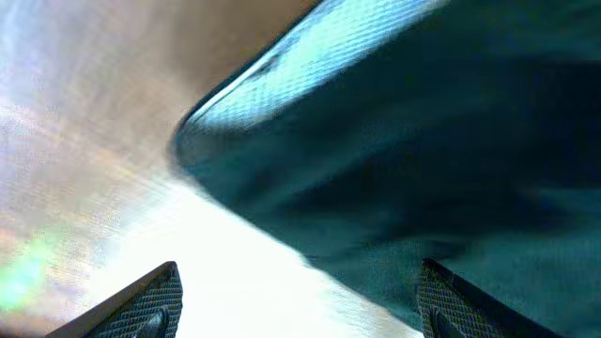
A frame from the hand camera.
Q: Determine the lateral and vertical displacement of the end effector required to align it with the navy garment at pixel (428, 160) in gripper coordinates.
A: 4.5 cm right, 2.9 cm up
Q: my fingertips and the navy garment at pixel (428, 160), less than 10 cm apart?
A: yes
